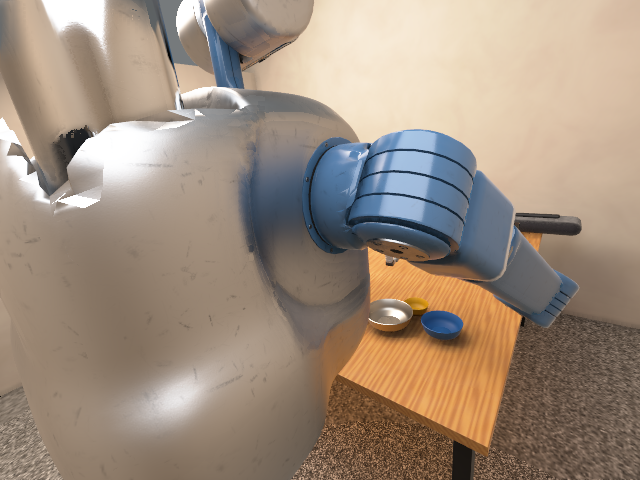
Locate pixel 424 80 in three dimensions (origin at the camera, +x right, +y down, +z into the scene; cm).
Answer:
(79.3, -121.0, 221.4)

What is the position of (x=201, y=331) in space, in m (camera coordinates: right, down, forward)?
(-0.093, 0.072, 0.230)

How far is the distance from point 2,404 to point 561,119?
4015 mm

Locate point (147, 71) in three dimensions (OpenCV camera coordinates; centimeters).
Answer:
(-13.4, -13.1, 22.6)

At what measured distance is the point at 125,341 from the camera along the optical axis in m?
0.200

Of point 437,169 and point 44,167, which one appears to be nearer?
point 437,169

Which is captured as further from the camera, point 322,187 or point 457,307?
point 457,307

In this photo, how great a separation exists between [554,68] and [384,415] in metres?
2.235

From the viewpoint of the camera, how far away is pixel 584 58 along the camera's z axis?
166.7cm

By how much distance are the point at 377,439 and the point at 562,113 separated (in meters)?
2.156

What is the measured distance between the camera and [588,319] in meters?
2.035

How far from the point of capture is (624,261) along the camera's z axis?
6.005ft

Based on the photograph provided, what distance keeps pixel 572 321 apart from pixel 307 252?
99.00 inches

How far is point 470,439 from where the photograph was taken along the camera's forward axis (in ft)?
2.109

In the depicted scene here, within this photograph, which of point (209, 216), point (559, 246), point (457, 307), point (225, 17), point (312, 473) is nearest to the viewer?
point (209, 216)

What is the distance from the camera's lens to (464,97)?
2088 millimetres

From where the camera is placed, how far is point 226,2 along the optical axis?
0.333 m

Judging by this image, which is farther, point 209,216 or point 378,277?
point 378,277

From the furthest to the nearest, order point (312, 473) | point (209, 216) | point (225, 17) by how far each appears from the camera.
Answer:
1. point (312, 473)
2. point (225, 17)
3. point (209, 216)

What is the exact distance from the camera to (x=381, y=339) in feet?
3.252

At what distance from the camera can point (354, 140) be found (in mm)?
392

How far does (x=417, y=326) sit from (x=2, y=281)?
1.047m

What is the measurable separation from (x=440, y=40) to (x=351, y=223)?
239.0 cm
